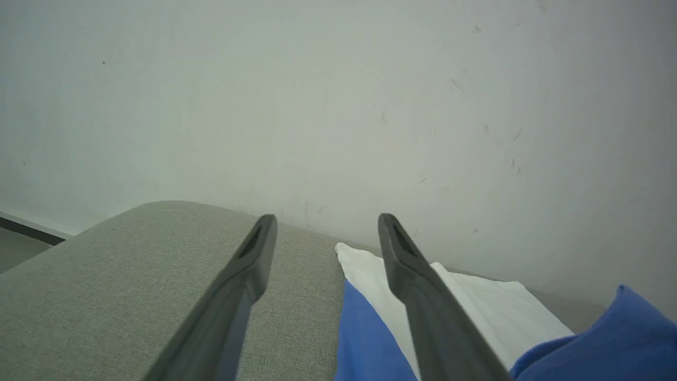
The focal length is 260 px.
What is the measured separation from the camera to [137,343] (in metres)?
0.23

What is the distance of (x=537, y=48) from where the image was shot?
1.514 ft

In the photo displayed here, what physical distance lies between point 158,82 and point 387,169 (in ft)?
1.78

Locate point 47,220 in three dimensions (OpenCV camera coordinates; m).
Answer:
(-0.891, 0.110, 0.761)

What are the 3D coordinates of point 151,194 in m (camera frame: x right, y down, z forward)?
(-0.482, 0.025, 0.671)

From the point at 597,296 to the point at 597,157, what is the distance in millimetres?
365

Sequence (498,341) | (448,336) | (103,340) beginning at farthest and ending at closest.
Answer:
1. (498,341)
2. (103,340)
3. (448,336)

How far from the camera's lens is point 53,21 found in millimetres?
554

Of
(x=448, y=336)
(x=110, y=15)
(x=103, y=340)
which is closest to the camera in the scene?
(x=448, y=336)

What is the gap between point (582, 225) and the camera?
557mm

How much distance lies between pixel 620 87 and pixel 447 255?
1.569ft

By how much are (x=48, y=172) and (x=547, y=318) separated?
1196 mm

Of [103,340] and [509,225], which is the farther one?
[509,225]

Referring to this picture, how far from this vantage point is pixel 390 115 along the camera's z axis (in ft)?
1.75

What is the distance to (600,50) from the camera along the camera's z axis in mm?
447

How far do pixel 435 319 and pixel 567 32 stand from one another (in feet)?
2.08

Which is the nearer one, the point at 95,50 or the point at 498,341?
the point at 498,341

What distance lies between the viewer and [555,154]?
517 millimetres

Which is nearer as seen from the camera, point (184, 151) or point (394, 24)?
point (394, 24)

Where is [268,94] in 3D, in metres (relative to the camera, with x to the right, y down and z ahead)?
(-0.142, -0.190, 0.551)

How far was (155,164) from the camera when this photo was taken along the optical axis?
2.104ft

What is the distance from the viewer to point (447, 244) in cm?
61.3

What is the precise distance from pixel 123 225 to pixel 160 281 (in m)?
0.17
